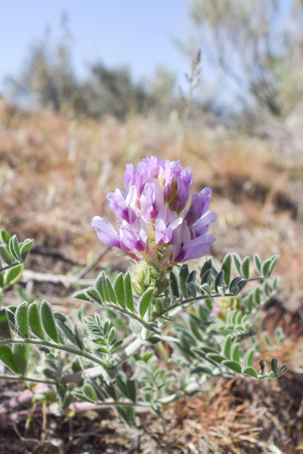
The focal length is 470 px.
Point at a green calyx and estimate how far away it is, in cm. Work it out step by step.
Pixel: (148, 277)
Endpoints: (130, 274), (168, 279)
Apparent span = √((168 - 130)² + (279 - 274)²) = 38 px
Real span ≈ 1.2 cm
Depth = focal length × real span / apparent span = 470 × 1.2 / 38 = 14.8 cm
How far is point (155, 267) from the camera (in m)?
0.150
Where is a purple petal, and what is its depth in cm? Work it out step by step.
Pixel: (195, 248)
Endpoints: (174, 260), (214, 237)
Apparent span = √((214 - 174)² + (260 - 237)²) = 46 px
Real span ≈ 1.5 cm
Depth = focal length × real span / apparent span = 470 × 1.5 / 46 = 15.3 cm
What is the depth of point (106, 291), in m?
0.147
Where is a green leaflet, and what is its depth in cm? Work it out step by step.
Pixel: (48, 321)
Endpoints: (42, 301), (56, 343)
Apparent span = √((56 - 42)² + (343 - 301)²) = 44 px
Real span ≈ 1.4 cm
Depth = focal length × real span / apparent span = 470 × 1.4 / 44 = 15.0 cm
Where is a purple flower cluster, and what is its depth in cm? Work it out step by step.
Pixel: (158, 214)
Endpoints: (107, 200), (215, 238)
Apparent span = √((215 - 107)² + (238 - 200)²) = 114 px
Real span ≈ 3.7 cm
Depth = focal length × real span / apparent span = 470 × 3.7 / 114 = 15.3 cm
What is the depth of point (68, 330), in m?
0.158
